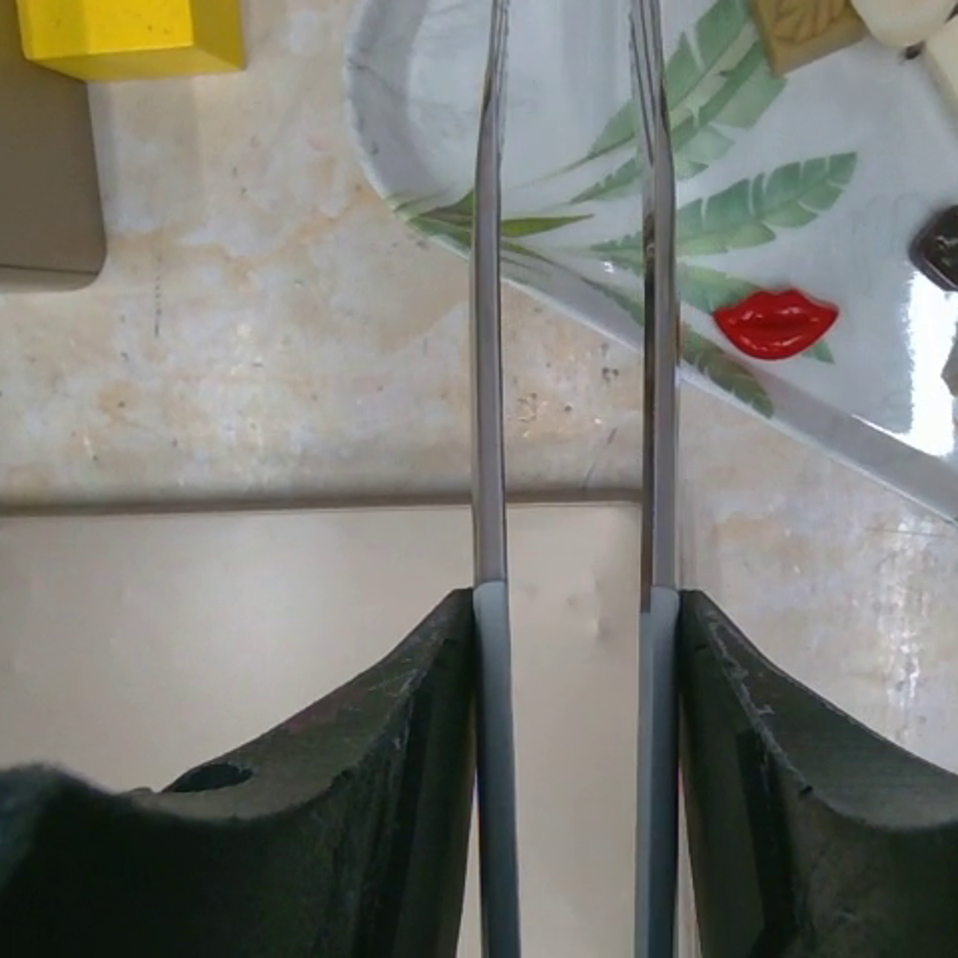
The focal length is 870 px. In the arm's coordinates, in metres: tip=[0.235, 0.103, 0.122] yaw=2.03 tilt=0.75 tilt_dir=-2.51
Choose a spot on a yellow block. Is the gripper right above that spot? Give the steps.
Yellow block: at (102, 40)
Spot straight below the gripper: (643, 507)
Error right in the image ≈ -0.144 m
Error up in the image ≈ 0.126 m
Image right, in the arm's axes = (cos(yaw), sin(yaw)) = (cos(2.03), sin(2.03)) = (-0.443, 0.896)
Image up, in the arm's axes = (-sin(yaw), cos(yaw)) = (-0.896, -0.443)
Move = error right * image right + error up * image up = -0.144 * (-0.443, 0.896) + 0.126 * (-0.896, -0.443) = (-0.049, -0.185) m
Goal = tip + move = (0.235, 0.103) + (-0.049, -0.185) = (0.186, -0.082) m
Distance to move = sqrt((-0.049)^2 + (-0.185)^2) = 0.191 m
Lined up (within 0.02 m)? 0.191 >= 0.02, so no
